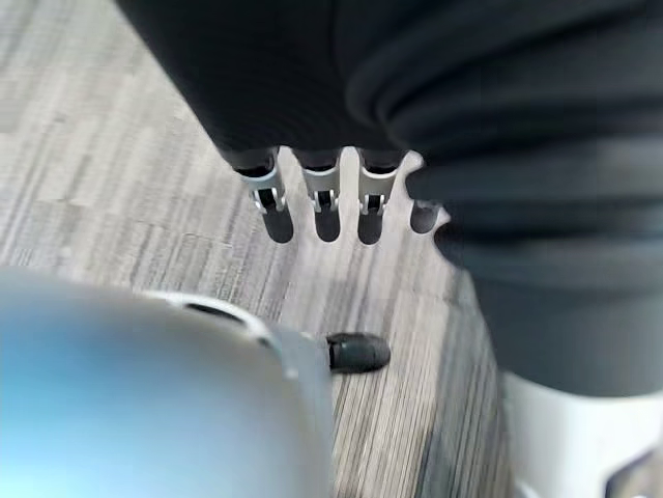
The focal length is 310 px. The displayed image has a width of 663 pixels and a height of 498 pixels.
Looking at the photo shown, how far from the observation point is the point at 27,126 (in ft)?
1.91

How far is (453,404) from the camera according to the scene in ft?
1.75

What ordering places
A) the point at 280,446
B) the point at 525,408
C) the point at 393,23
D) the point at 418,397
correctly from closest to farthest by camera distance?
the point at 393,23
the point at 525,408
the point at 280,446
the point at 418,397

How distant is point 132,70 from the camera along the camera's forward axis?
613 millimetres

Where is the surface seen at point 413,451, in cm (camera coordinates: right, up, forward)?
(12.1, -31.8, 51.9)

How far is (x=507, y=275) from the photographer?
61 millimetres

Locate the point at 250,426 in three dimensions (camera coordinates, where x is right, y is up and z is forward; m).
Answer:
(-0.029, -0.054, 0.101)

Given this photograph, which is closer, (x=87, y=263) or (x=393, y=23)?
(x=393, y=23)

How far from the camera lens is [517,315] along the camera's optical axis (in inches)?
2.53

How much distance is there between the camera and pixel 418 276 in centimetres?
56.3

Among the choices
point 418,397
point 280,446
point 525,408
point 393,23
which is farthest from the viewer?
point 418,397

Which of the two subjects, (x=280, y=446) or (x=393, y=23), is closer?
(x=393, y=23)

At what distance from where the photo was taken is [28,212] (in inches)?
21.63

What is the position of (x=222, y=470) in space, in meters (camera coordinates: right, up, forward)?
(-0.031, -0.056, 0.084)

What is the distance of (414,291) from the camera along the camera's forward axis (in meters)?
0.56

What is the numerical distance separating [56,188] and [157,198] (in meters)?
0.18

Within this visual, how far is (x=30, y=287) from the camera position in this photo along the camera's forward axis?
92 mm

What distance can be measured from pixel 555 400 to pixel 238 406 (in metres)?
0.09

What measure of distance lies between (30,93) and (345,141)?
83.1cm

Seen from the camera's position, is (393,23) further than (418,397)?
No

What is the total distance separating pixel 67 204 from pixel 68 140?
12.7cm

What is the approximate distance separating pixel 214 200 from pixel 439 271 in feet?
1.40

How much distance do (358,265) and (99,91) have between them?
596 millimetres
